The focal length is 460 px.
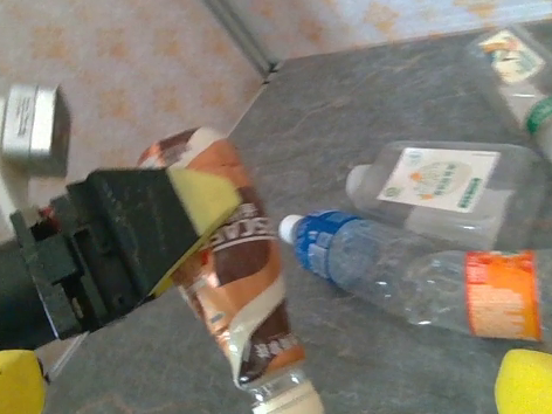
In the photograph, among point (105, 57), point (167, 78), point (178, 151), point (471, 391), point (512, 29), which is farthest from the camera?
point (167, 78)

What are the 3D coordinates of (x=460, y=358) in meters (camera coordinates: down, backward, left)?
(0.111, -0.337, -0.135)

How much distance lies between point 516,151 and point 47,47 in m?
0.628

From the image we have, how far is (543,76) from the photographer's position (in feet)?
1.231

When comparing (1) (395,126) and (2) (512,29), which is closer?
(2) (512,29)

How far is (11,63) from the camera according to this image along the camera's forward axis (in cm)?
62.7

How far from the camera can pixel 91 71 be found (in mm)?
696

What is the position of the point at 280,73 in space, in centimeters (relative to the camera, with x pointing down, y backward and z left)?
(-23.4, -79.5, -0.7)

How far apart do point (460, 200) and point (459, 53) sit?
0.893ft

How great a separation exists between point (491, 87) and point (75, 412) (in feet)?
1.948

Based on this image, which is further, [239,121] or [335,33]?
[239,121]

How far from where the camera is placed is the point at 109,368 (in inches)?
22.62

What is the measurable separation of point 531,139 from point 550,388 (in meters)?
0.372

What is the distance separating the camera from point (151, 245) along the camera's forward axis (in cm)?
20.4

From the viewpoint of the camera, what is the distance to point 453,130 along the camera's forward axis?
0.475 m

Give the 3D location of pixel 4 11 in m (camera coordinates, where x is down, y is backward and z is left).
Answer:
(-0.269, -0.610, 0.373)

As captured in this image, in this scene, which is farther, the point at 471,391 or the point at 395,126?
the point at 395,126

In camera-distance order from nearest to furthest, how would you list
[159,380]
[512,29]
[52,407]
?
[512,29] < [159,380] < [52,407]

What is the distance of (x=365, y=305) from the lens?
41.1 centimetres

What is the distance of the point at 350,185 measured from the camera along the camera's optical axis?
452 mm

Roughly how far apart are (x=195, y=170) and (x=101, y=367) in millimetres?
451

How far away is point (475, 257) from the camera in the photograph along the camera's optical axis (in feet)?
1.030

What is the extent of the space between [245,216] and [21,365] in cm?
15.8
